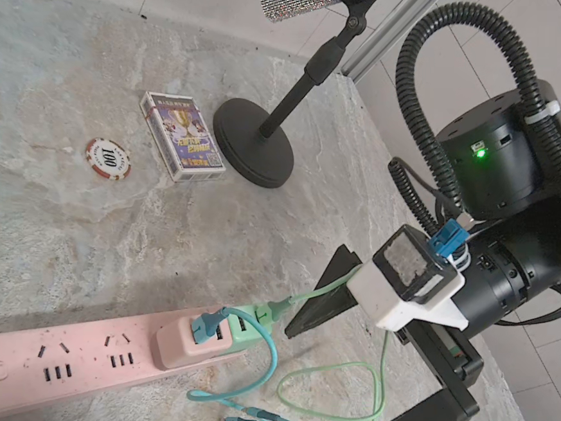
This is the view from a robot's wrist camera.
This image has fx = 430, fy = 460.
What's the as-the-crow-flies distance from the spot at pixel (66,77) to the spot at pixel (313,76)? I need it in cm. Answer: 24
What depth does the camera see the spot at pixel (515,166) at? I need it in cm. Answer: 25
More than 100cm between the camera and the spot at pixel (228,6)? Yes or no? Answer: No.
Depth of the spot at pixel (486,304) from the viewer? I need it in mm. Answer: 277
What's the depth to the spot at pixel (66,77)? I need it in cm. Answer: 41
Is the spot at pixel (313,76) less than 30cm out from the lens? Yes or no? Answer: No.
